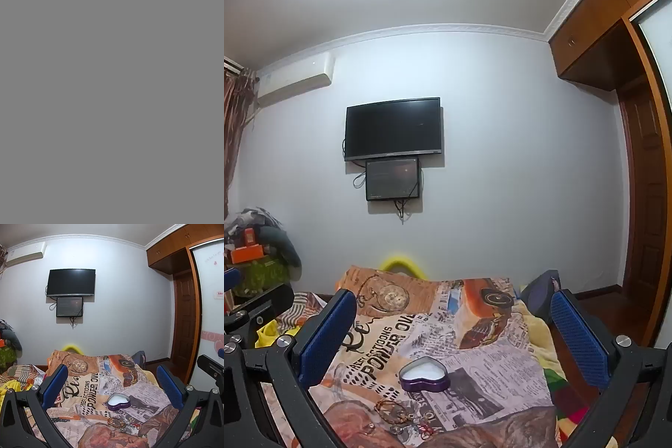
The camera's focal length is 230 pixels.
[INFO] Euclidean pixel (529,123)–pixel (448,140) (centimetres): 68
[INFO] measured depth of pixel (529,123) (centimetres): 163
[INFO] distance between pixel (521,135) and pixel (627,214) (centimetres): 127
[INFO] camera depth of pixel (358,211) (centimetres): 166
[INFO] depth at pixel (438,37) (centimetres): 153
